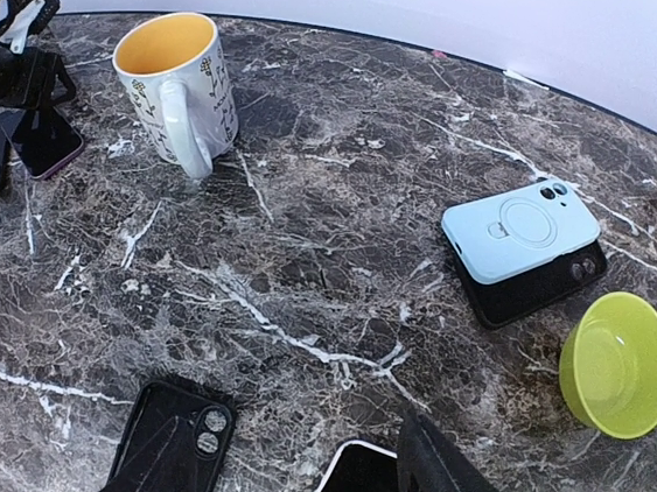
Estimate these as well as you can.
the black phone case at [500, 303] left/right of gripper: right
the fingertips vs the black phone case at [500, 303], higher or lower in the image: lower
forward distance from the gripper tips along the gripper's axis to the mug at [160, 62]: 29.9 centimetres
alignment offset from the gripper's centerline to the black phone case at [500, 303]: right: 15.9 centimetres and down: 8.3 centimetres
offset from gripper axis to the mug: left: 12.4 centimetres and up: 8.8 centimetres
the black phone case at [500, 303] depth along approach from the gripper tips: 17.1 centimetres
